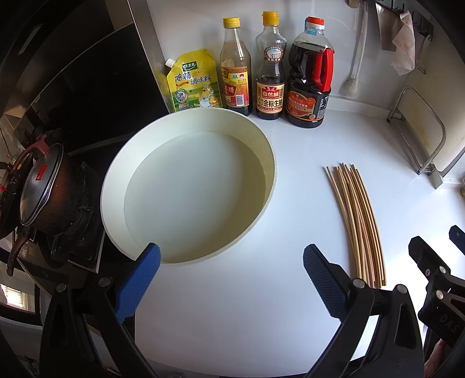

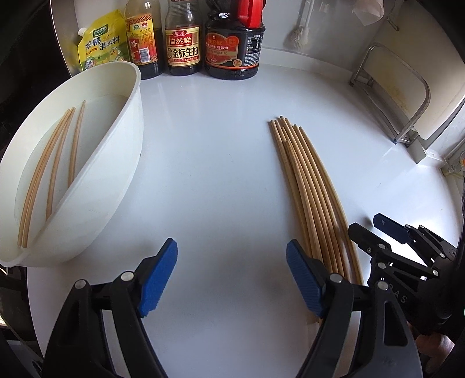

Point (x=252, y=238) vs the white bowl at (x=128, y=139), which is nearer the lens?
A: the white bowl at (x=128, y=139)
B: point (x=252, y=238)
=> A: the white bowl at (x=128, y=139)
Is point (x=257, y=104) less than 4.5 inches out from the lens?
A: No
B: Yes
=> A: No
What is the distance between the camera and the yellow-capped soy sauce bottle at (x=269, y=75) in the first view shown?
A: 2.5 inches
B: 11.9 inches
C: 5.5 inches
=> B: 11.9 inches
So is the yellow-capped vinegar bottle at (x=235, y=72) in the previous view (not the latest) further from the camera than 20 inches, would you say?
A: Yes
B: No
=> B: No
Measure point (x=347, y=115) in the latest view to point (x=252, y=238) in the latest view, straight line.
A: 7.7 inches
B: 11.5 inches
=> B: 11.5 inches
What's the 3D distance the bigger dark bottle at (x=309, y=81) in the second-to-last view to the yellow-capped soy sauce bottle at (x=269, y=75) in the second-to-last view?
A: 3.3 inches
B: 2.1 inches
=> A: 3.3 inches
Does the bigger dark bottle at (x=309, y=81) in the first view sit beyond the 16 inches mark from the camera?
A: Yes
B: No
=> B: No
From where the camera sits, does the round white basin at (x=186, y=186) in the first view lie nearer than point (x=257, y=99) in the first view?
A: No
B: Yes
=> B: Yes
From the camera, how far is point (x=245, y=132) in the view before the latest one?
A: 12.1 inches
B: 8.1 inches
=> A: 12.1 inches
